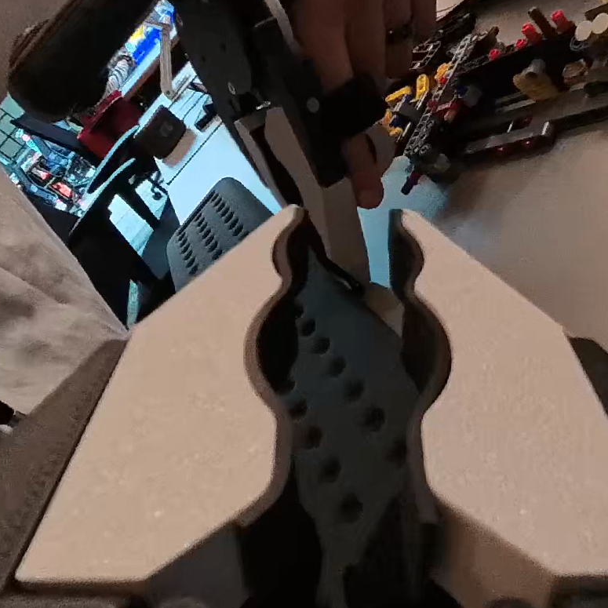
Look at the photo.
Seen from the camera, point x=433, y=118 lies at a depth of 0.32 meters.
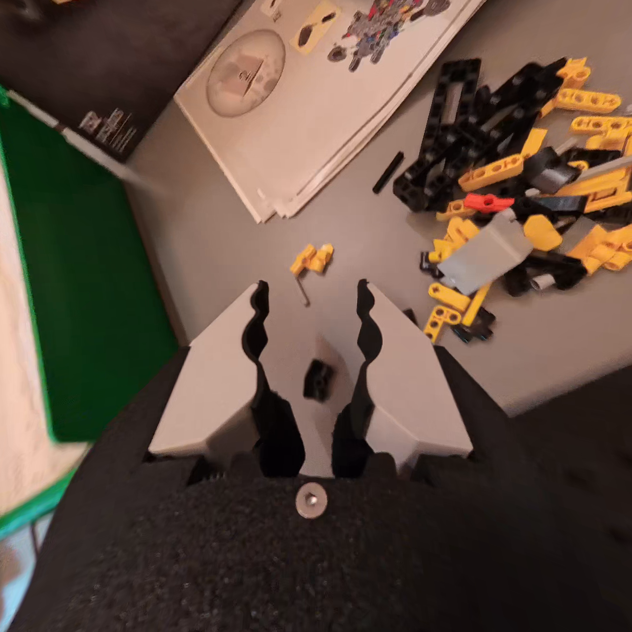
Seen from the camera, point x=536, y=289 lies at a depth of 0.14 meters.
